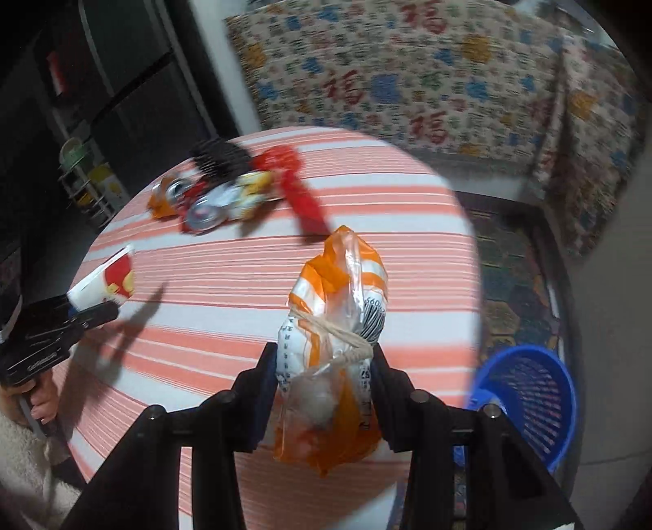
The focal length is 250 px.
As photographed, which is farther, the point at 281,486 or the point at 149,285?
the point at 149,285

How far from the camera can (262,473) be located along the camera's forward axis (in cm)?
13.3

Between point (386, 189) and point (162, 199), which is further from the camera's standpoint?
point (162, 199)

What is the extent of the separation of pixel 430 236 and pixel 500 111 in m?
0.652

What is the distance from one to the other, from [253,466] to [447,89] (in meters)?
0.829

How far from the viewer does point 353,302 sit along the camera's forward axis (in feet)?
0.394

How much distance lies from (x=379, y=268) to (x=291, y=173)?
188mm

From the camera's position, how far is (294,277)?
0.729 ft

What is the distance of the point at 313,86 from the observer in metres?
0.573

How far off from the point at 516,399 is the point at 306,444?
23.22 inches

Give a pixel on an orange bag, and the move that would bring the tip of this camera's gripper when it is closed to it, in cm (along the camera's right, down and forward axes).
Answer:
[334,338], offset (0.5, -1.0, -1.4)

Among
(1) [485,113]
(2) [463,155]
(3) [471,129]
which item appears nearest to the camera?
(1) [485,113]

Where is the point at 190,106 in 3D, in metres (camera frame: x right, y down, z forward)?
(-0.447, -0.594, 0.620)

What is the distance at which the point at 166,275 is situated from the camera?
26.2cm

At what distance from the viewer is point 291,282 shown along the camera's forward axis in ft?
0.719

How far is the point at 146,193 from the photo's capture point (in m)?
0.437

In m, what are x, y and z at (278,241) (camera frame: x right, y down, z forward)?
(-0.044, -0.040, 0.253)

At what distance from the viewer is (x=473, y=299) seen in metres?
0.178
